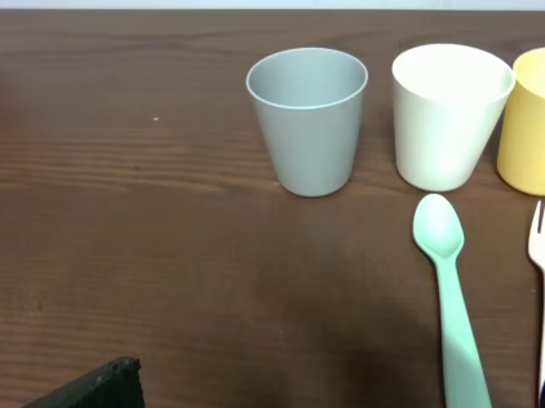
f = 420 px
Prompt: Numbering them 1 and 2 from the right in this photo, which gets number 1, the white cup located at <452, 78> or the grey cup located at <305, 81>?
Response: the white cup

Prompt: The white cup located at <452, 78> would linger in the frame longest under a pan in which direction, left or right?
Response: right

